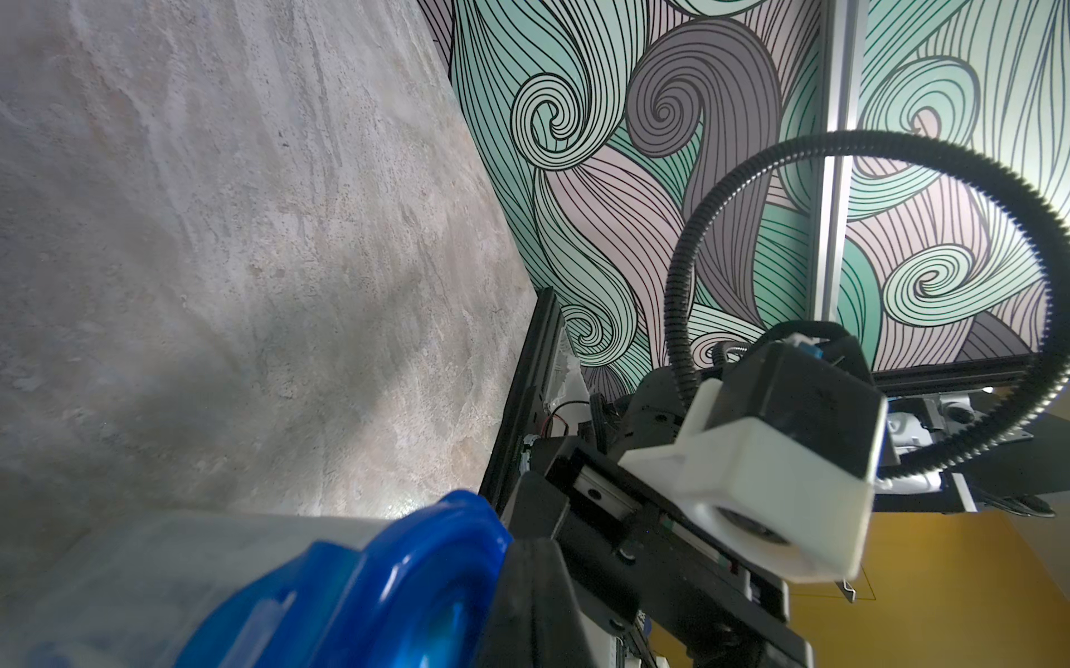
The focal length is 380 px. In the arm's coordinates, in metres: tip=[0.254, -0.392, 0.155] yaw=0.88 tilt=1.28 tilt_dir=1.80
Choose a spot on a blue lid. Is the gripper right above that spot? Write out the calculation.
Blue lid: pixel (272, 624)
Going straight down, the gripper lands at: (493, 551)
Gap right in the image ≈ -0.035 m
Gap up in the image ≈ -0.011 m
Image right, in the arm's axes = (cos(yaw), sin(yaw)) = (cos(0.88), sin(0.88)) = (0.637, 0.771)
Image up, in the arm's axes = (-sin(yaw), cos(yaw)) = (-0.771, 0.637)
Move = gap right × image right + gap up × image up = -0.035 × (0.637, 0.771) + (-0.011) × (-0.771, 0.637) = (-0.014, -0.034) m
Goal = tip + move = (0.254, -0.392) + (-0.014, -0.034) = (0.240, -0.426) m
Length of the move = √((-0.014)² + (-0.034)²) = 0.037 m
Lined up (within 0.02 m)? 0.037 ≥ 0.02, so no
